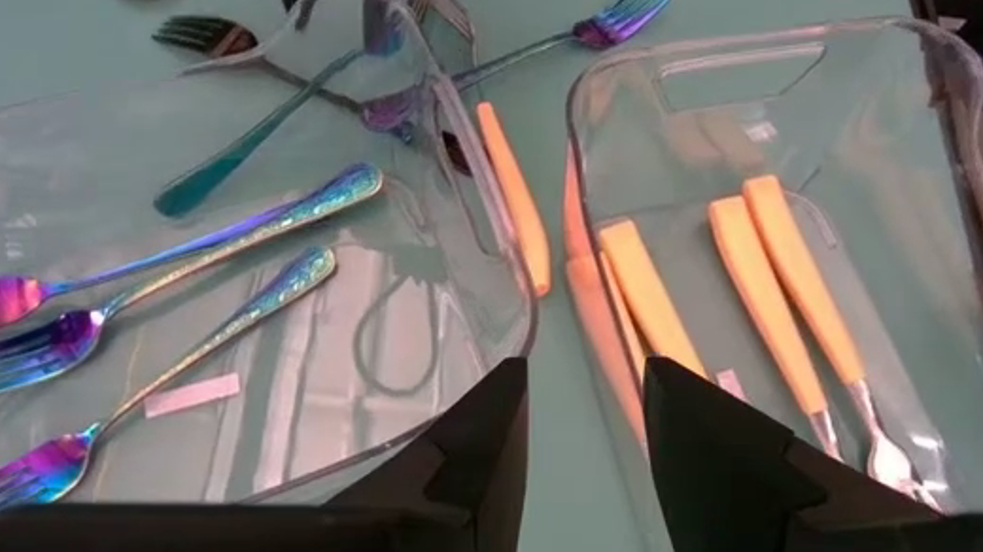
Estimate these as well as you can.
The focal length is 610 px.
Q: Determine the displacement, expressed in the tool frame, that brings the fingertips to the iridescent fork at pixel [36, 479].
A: left: 205 mm, then down: 103 mm, then forward: 100 mm
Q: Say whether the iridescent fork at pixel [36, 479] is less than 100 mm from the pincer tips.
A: no
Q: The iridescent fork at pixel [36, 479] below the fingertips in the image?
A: yes
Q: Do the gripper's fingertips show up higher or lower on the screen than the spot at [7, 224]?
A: lower
